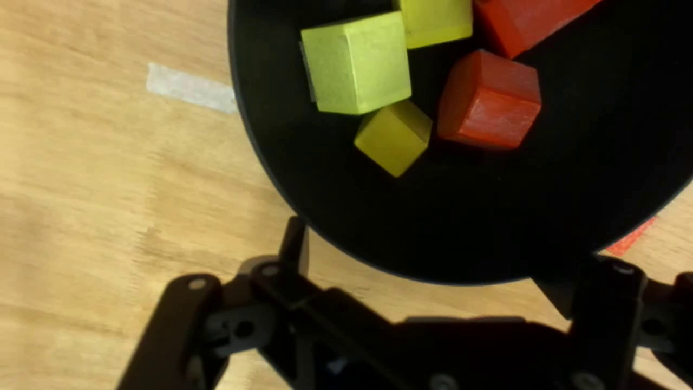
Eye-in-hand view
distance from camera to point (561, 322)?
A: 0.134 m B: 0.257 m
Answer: B
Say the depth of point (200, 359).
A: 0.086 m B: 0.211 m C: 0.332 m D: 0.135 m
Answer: A
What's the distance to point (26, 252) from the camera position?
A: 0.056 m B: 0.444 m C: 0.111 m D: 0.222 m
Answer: D
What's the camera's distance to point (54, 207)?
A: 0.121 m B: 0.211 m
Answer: B
